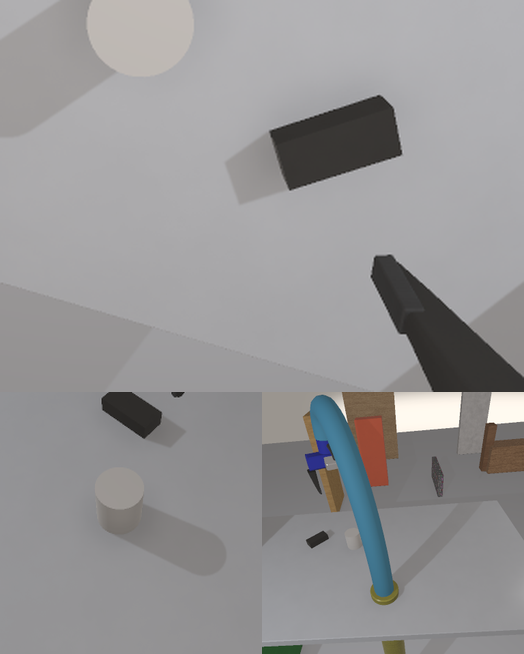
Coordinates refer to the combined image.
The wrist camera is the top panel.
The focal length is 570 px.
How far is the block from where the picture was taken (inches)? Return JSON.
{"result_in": 15.2}
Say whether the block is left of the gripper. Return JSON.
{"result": false}
